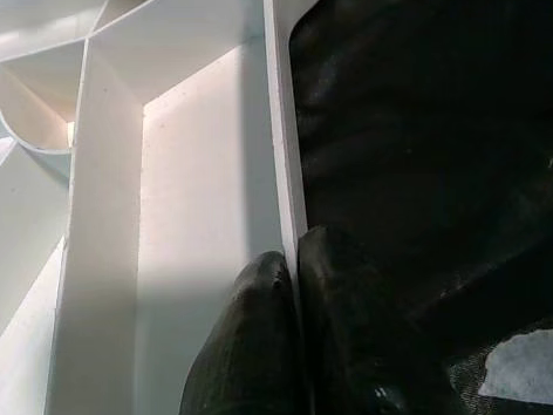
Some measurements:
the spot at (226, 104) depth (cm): 15.8
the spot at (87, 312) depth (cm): 11.9
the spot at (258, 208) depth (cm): 13.7
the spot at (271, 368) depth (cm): 6.2
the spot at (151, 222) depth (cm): 14.8
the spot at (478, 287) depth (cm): 12.3
